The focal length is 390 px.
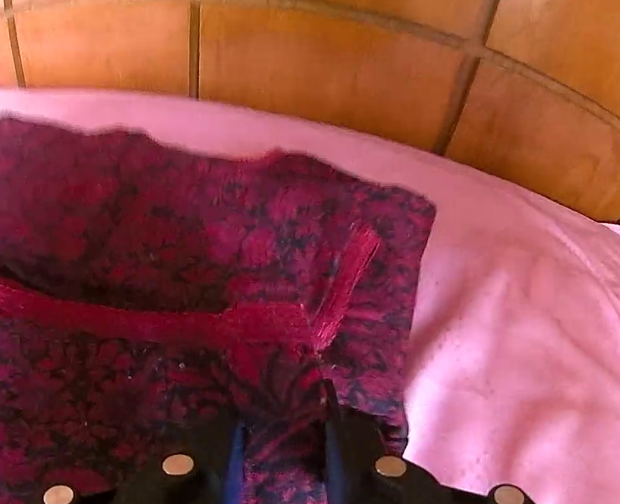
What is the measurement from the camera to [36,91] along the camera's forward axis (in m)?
0.547

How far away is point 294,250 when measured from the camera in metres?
0.241

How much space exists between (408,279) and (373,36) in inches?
16.61

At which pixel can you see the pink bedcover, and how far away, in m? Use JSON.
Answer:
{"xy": [566, 316], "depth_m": 0.327}

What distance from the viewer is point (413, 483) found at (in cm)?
6.7

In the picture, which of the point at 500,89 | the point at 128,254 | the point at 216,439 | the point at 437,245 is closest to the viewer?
the point at 216,439

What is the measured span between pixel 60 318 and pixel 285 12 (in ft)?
1.672

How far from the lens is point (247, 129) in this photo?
488 mm

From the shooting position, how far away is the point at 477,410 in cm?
23.2

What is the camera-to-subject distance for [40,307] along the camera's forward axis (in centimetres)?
17.6

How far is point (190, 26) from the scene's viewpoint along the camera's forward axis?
519mm

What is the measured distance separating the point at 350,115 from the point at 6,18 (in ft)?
2.202

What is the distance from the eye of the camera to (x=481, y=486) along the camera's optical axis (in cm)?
18.9

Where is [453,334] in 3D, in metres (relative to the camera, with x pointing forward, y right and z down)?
(0.283, 0.110, 0.060)

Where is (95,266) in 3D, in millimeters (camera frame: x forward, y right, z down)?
(205, -124, 6)

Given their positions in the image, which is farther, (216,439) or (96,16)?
(96,16)

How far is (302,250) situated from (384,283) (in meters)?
0.054

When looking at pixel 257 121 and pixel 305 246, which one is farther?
pixel 257 121
